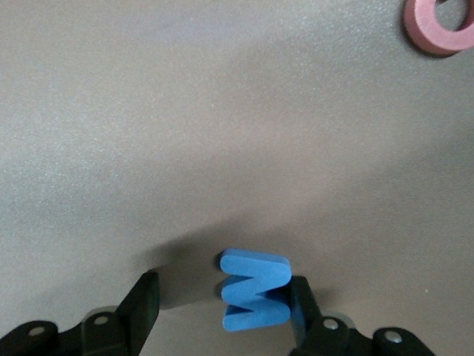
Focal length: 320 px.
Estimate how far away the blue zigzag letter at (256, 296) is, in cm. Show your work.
True size ≈ 3.5 cm
Edges: (255, 252), (257, 327)
Size in pixels = √((257 - 255)² + (327 - 252)²) = 75 px
Distance from the camera = focal length × true size / size in pixels = 320 × 3.5 / 75 = 14.9 cm
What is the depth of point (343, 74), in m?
0.129
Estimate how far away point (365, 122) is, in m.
0.133
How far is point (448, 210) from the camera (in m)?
0.139
